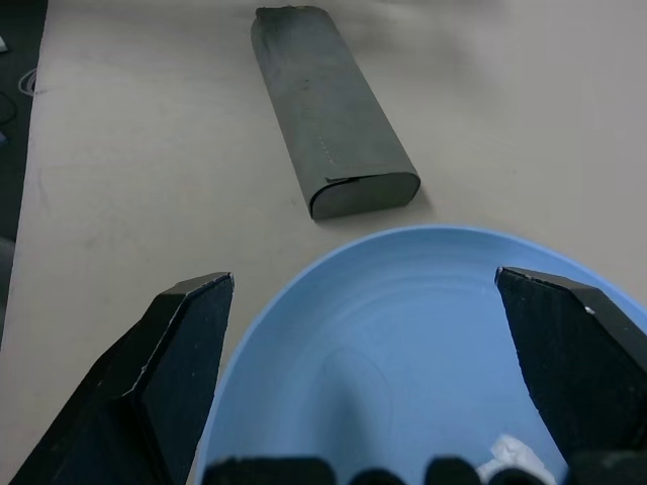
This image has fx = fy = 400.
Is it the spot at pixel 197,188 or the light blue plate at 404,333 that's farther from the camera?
The spot at pixel 197,188 is more distant.
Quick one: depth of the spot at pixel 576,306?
2.8 inches or so.
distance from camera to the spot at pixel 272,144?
About 7.7 inches from the camera.
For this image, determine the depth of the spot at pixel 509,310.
That's 3.7 inches.
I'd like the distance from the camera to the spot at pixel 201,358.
About 3.1 inches from the camera.
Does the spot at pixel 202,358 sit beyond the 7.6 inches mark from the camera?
no
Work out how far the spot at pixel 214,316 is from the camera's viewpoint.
About 3.5 inches.
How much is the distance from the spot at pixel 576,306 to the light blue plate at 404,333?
Best guess: 3.1 inches.
